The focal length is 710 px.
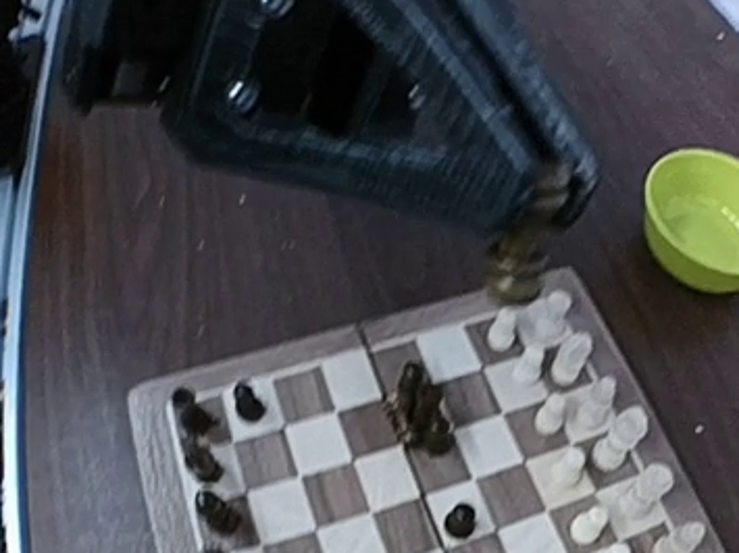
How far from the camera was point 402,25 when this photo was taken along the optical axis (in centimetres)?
11.6

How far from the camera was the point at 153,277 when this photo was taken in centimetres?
47.3

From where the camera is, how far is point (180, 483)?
1.192ft

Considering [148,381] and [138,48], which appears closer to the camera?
[138,48]

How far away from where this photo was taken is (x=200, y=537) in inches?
13.57

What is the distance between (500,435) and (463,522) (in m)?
0.06

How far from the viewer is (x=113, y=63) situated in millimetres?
144

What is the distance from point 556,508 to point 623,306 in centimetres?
16.3

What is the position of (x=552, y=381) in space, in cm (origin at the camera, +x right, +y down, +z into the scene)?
(10.5, 6.1, 39.6)

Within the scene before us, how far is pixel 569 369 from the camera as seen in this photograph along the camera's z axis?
0.38 meters

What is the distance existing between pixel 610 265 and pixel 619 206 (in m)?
0.06

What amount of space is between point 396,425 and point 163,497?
0.13 m

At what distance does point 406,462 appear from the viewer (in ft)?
1.21

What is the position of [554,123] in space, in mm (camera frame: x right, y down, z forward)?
(33, -28, 124)

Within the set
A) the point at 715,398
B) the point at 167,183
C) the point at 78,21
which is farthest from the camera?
the point at 167,183

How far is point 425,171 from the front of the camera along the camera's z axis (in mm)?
120

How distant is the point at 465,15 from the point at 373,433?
27.8 centimetres

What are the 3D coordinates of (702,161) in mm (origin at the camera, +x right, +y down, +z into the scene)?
(243, -87, 475)

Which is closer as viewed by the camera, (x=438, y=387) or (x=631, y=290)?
(x=438, y=387)

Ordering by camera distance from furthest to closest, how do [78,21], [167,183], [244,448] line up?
[167,183]
[244,448]
[78,21]

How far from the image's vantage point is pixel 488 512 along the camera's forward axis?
35.1cm

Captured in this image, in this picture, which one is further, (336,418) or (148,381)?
(148,381)
